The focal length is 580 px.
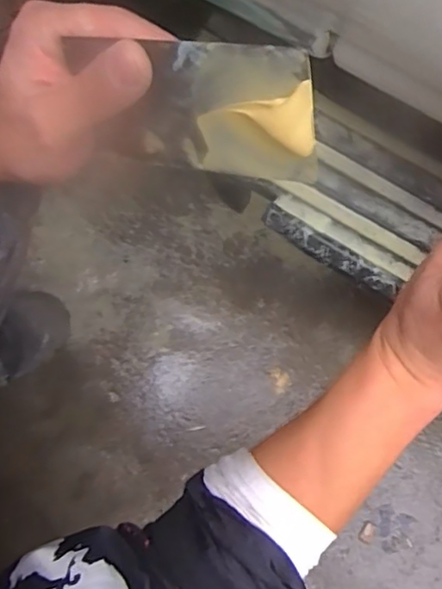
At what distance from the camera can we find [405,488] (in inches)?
25.44

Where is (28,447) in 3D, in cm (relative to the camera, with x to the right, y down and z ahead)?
(-22.9, 18.3, 69.6)

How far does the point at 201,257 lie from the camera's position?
29.04 inches

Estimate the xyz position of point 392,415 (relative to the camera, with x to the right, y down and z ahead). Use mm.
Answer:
(97, 68, 319)

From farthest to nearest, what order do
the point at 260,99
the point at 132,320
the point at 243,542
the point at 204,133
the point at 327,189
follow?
1. the point at 132,320
2. the point at 327,189
3. the point at 243,542
4. the point at 204,133
5. the point at 260,99

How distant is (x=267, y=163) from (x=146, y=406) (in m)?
0.480

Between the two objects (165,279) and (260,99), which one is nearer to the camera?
(260,99)

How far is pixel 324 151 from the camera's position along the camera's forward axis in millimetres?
409

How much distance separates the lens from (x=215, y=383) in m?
0.697

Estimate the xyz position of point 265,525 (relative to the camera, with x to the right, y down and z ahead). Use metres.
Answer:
(0.026, 0.133, 0.327)

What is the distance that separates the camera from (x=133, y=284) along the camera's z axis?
0.736 meters

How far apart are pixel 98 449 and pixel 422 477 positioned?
38.1 cm

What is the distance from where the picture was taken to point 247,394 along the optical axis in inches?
27.17

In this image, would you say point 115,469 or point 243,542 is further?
point 115,469

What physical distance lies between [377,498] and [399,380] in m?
0.386

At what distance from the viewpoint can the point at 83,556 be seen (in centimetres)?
31.6

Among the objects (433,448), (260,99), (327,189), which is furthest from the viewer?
(433,448)

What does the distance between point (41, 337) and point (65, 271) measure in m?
0.100

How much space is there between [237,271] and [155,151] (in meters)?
0.442

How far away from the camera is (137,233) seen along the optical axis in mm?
751

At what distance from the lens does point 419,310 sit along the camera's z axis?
301 mm

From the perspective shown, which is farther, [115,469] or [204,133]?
[115,469]

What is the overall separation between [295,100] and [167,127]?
0.068 meters
